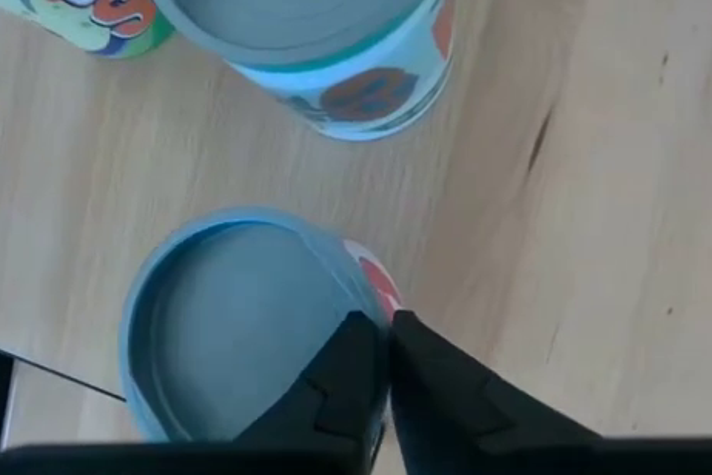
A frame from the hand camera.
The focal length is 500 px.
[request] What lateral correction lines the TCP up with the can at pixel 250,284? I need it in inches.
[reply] 1.2 in left, approximately.
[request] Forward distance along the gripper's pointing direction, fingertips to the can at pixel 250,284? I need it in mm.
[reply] About 13 mm, forward only.
